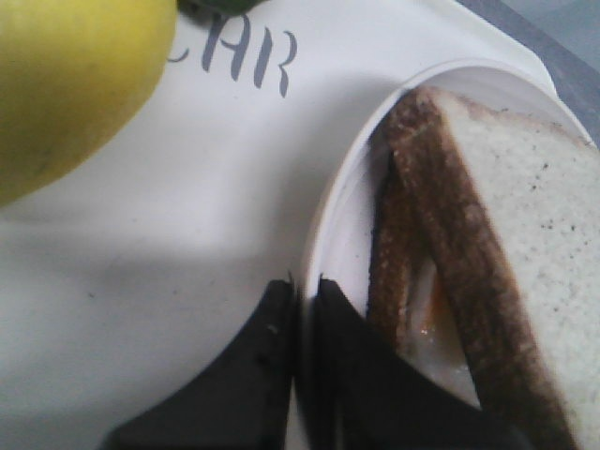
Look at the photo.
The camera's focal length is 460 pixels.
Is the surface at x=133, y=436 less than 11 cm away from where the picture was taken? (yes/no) yes
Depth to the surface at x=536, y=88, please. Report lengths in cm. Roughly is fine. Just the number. 19
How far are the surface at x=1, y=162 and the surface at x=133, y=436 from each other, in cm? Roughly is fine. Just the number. 5
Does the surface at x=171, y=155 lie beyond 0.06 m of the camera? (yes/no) yes
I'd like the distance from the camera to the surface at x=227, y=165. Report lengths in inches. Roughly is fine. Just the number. 6
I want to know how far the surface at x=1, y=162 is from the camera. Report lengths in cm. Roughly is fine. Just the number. 8
